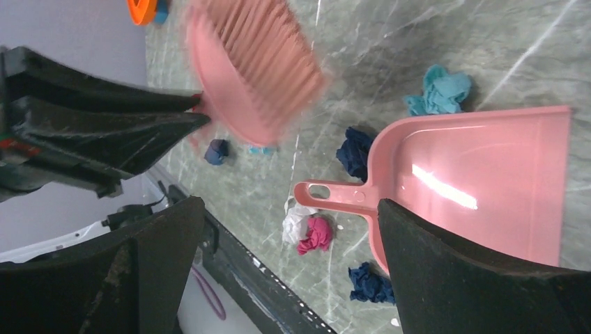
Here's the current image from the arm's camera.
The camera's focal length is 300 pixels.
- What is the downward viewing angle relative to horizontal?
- 42°
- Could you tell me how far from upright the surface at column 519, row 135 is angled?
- 84°
